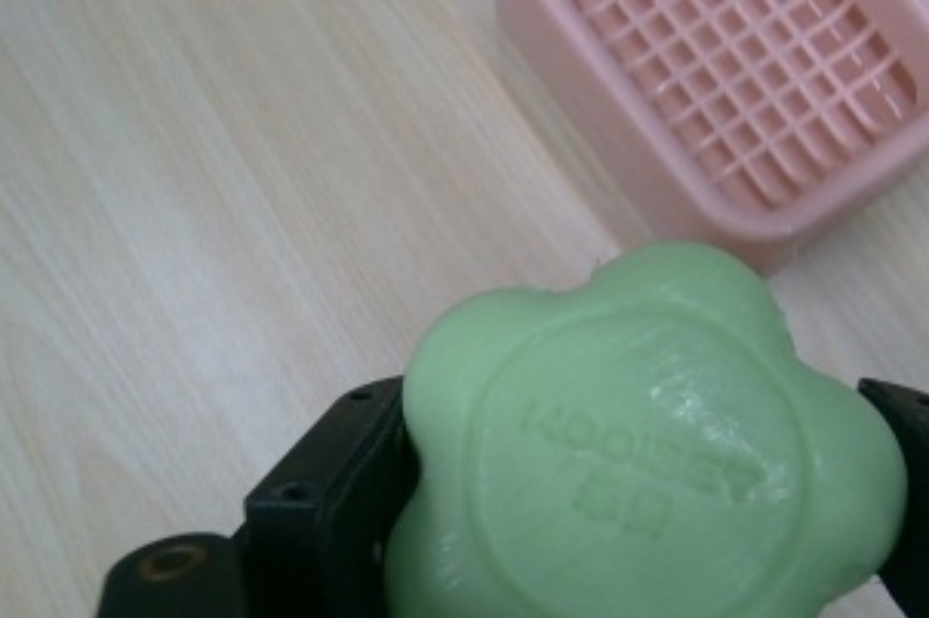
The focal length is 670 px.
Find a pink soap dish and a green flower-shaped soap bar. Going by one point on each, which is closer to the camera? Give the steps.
Pink soap dish: pixel (758, 109), depth ≈ 18.8 cm
Green flower-shaped soap bar: pixel (656, 502), depth ≈ 6.9 cm
Depths: 6.9 < 18.8
Closer to the camera: green flower-shaped soap bar
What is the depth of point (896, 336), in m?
0.191
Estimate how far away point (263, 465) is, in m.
0.184
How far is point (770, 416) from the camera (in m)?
0.071
